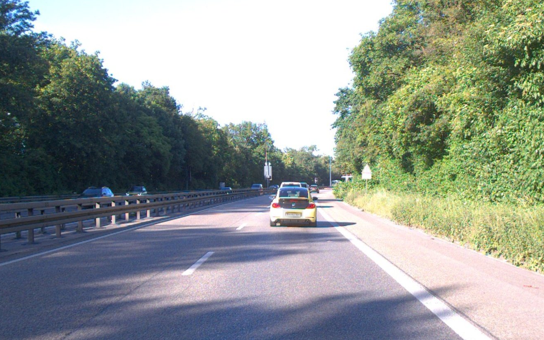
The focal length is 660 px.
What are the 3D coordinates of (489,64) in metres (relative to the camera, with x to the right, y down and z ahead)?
(7.87, -3.64, 23.83)

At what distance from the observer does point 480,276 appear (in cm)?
1124

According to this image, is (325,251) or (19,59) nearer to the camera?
(325,251)

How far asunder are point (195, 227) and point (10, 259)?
36.0ft

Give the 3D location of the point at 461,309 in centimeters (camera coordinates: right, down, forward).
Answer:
(239, 167, 826)

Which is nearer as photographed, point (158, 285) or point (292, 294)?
point (292, 294)

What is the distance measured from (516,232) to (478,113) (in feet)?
43.0

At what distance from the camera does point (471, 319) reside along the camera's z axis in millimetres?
7705

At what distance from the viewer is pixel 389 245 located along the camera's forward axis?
691 inches

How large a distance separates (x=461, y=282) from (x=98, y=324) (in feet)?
19.4

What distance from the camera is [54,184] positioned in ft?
206

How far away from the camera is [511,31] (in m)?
17.9

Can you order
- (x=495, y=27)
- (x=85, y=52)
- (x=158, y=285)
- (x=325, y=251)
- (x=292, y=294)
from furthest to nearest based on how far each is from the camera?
(x=85, y=52) > (x=495, y=27) > (x=325, y=251) > (x=158, y=285) > (x=292, y=294)

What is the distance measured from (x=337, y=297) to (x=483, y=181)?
18992 millimetres

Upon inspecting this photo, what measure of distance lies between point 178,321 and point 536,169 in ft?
49.6

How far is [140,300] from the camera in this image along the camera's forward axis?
880cm

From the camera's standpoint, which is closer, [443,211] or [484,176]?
[443,211]

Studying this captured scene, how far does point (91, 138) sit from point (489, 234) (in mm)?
56582

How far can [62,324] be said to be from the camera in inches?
287

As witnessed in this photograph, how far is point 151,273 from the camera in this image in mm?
11515

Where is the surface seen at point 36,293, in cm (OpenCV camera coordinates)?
(-323, 162, 922)

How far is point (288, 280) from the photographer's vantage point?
426 inches

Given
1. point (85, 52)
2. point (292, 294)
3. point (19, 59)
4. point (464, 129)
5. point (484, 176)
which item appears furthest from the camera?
point (85, 52)
